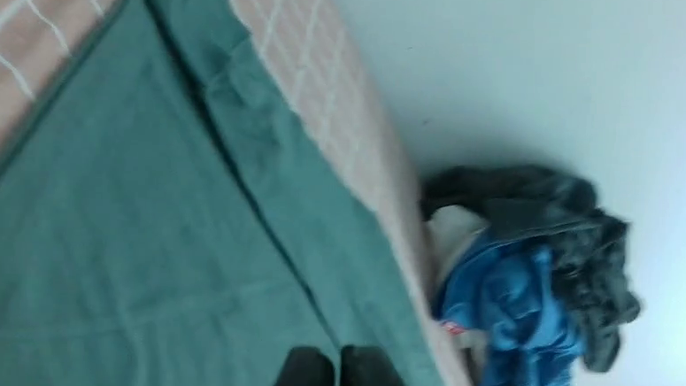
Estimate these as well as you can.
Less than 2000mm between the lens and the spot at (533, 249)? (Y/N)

Y.

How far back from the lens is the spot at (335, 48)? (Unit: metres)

Somewhere near 0.751m.

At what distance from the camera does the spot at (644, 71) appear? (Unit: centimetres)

81.5cm or so.

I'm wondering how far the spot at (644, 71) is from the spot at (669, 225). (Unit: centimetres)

Just about 20.5cm.

